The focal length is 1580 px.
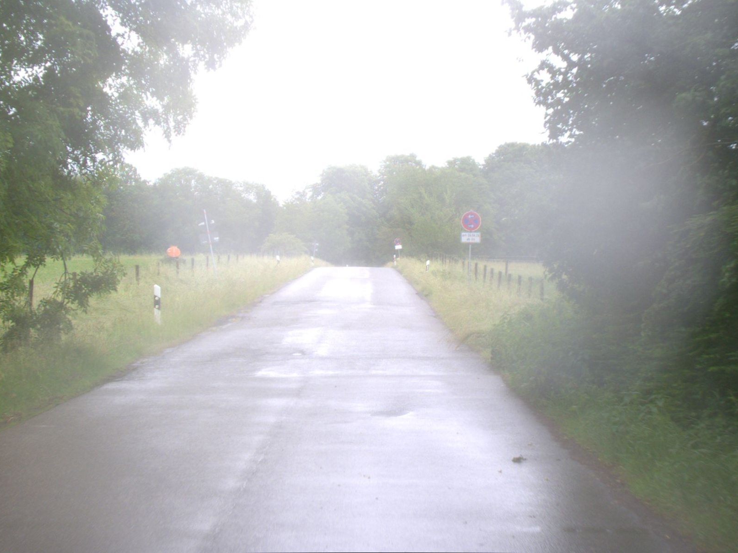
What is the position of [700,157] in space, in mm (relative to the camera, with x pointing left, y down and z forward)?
(-2691, -958, 12803)

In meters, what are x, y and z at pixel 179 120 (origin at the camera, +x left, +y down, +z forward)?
(2.64, -2.16, 21.99)

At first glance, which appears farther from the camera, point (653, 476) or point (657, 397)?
point (657, 397)

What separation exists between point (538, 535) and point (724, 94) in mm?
6415

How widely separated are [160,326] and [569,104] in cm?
1630

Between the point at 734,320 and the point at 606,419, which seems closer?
the point at 734,320

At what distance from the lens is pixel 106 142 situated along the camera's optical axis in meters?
19.8

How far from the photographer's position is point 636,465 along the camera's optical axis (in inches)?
429

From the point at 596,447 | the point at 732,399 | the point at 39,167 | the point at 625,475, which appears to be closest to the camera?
the point at 625,475

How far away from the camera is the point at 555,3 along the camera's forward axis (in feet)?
42.8

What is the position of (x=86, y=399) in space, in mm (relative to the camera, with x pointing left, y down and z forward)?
(3103, 1343, 17348)

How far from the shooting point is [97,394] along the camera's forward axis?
18.2 m

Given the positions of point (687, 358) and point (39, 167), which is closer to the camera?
point (687, 358)

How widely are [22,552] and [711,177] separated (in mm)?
7992

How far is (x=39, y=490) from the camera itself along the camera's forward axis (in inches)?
405

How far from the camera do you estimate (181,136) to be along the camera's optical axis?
21908 mm

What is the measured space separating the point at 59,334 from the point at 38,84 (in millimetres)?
3346

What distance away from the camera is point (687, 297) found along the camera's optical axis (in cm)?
1200

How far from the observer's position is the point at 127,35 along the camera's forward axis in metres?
18.3

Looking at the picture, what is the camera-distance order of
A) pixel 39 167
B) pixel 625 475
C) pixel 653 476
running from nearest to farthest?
pixel 653 476
pixel 625 475
pixel 39 167

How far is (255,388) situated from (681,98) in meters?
7.11

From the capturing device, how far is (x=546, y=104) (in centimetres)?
1352

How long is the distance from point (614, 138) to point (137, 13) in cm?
665
